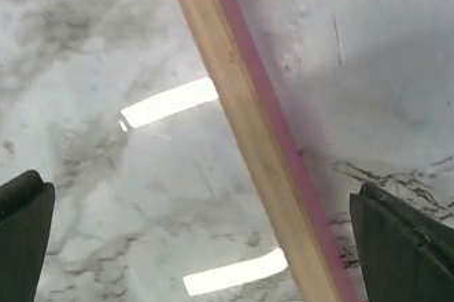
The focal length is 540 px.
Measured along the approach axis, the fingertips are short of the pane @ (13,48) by 12 centimeters.
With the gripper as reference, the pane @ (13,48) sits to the left.
